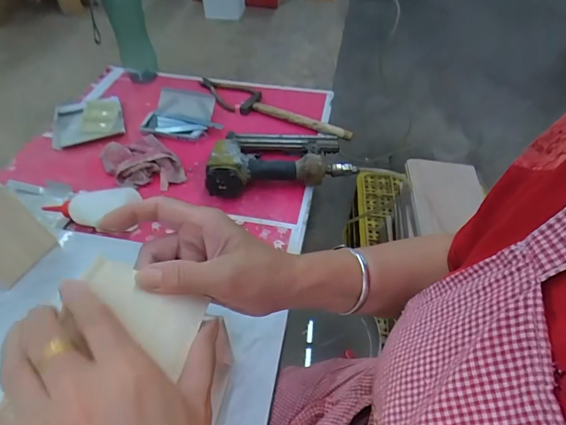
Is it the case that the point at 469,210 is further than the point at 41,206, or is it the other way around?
the point at 469,210

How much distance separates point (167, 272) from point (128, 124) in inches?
24.69

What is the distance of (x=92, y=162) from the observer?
2.219 ft

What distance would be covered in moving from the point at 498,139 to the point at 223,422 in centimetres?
205.5

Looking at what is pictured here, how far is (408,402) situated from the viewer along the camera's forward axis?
0.22 m

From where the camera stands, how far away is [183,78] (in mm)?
889

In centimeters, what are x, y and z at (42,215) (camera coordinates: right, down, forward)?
(-39.4, 0.4, 59.7)

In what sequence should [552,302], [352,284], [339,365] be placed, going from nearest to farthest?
[552,302]
[352,284]
[339,365]

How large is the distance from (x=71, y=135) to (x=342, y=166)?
539 mm

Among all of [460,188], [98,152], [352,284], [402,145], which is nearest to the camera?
[352,284]

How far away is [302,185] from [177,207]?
37.3cm

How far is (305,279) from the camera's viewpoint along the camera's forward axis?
0.951 ft

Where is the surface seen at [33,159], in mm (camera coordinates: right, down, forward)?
(-467, -99, 683)

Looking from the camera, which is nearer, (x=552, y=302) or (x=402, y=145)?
(x=552, y=302)

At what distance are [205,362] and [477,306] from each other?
174 mm

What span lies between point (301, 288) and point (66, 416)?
0.553ft

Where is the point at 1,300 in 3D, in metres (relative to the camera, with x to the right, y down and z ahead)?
(-0.363, 0.113, 0.470)

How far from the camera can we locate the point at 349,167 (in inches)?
24.46

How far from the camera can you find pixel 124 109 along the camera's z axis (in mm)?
787

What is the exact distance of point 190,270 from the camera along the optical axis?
255 millimetres

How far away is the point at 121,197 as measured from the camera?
0.57 meters

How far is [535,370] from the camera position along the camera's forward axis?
6.96 inches

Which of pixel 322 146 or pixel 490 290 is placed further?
pixel 322 146
